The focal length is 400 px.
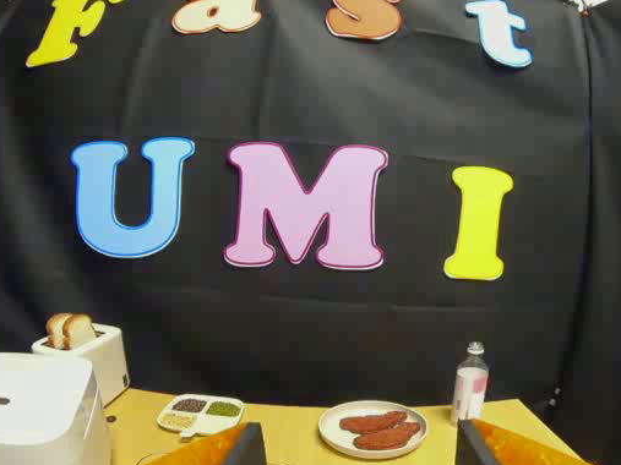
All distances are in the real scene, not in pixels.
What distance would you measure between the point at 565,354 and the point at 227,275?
923mm

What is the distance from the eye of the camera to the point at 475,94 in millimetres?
897

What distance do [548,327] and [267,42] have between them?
110.2cm

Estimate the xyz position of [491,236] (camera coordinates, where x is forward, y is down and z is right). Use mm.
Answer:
(876, 8, 434)

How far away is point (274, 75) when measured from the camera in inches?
34.31

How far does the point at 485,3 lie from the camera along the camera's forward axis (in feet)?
2.999

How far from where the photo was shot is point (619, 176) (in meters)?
0.790

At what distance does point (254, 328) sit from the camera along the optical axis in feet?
2.816

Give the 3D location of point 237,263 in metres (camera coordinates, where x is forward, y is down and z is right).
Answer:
(0.862, 0.077, -0.164)

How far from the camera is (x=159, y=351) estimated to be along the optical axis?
85.5 centimetres

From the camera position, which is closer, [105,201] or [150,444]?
[150,444]

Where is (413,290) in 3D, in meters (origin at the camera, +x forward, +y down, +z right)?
(0.866, 0.150, 0.233)

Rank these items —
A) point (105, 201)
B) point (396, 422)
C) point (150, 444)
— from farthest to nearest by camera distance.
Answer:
point (105, 201) → point (396, 422) → point (150, 444)

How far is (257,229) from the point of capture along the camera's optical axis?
2.834 ft

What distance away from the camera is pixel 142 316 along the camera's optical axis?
0.852 m

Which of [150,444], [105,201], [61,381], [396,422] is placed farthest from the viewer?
[105,201]

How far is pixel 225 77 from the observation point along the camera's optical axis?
0.868 m

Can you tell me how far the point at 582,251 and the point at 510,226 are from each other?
25.3cm

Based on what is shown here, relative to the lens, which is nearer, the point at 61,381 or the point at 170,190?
the point at 61,381

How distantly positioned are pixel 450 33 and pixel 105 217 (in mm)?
1027

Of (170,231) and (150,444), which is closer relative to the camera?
(150,444)

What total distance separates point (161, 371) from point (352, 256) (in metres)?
0.560

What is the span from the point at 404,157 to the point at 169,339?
2.398 ft
